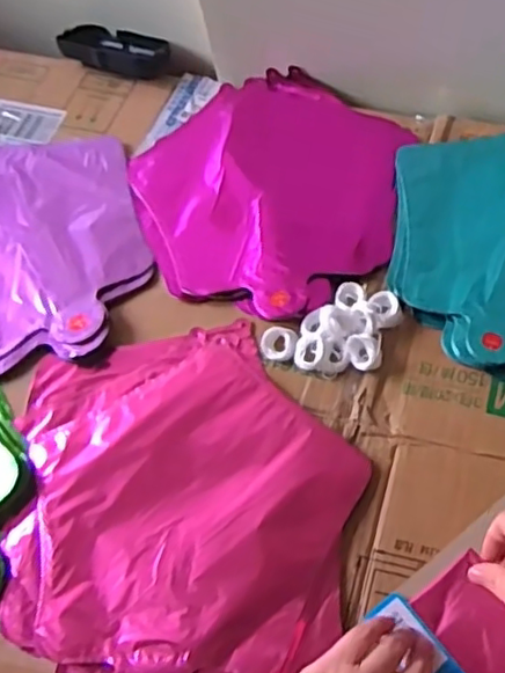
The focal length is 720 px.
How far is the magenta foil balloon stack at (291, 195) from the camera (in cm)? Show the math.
Opposite edges: (132, 193), (397, 193)
Physical span ≈ 23.3 cm
Span in pixels = 397 - 132 = 265 px
Distance from the camera = focal length · physical span / span in pixels = 720 · 23.3 / 265 = 63.3 cm
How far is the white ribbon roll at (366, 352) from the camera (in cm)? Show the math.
Opposite edges: (363, 333), (363, 372)
Physical span ≈ 3.0 cm
Span in pixels = 372 - 333 = 39 px
Distance from the camera = focal length · physical span / span in pixels = 720 · 3.0 / 39 = 55.4 cm
